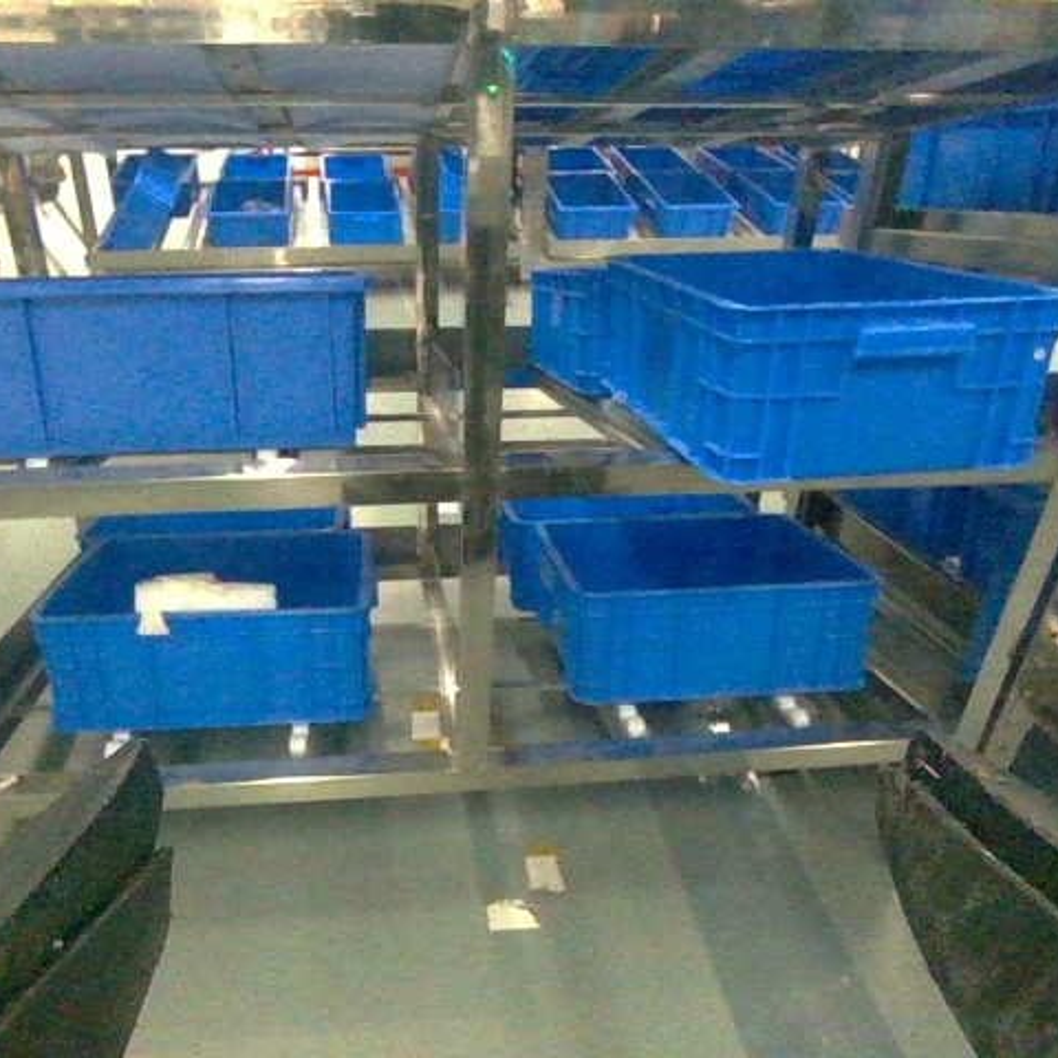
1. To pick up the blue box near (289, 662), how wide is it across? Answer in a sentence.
For the blue box near (289, 662), the width is 40.7cm.
